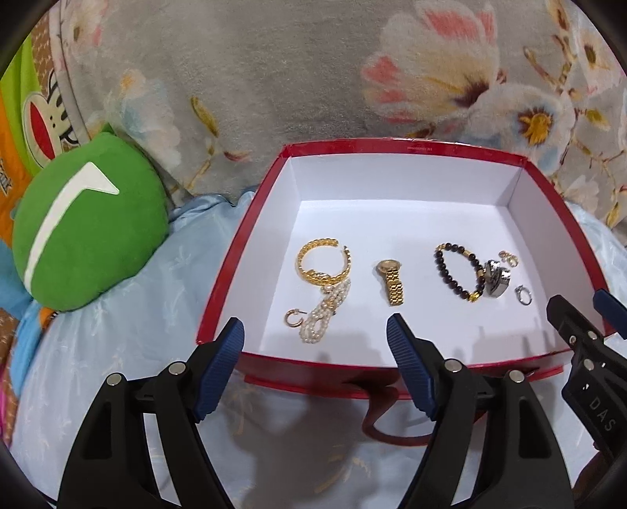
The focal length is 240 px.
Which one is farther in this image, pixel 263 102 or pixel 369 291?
pixel 263 102

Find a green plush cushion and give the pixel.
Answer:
(86, 223)

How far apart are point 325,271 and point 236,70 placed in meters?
0.269

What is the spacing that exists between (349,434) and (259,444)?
0.232ft

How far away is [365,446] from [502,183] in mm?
342

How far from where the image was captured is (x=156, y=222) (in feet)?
1.092

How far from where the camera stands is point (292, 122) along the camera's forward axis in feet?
0.948

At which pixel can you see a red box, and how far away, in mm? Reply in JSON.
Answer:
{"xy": [231, 250], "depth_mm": 169}

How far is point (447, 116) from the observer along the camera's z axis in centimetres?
23.8

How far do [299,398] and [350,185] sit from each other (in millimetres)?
252

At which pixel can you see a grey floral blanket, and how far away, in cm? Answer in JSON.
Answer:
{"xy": [274, 78], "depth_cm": 23.6}

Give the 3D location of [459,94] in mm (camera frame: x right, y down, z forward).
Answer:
(179, -197, 208)

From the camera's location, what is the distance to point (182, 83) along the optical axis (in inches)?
8.93

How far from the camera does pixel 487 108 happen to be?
0.690 ft

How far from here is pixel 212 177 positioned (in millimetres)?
363

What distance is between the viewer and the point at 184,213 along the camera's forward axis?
39.4 centimetres

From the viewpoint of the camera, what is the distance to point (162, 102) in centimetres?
24.7

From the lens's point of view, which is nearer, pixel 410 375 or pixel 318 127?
pixel 410 375

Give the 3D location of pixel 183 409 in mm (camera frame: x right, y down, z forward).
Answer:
(-38, 45, 52)

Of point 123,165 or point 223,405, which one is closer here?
point 223,405
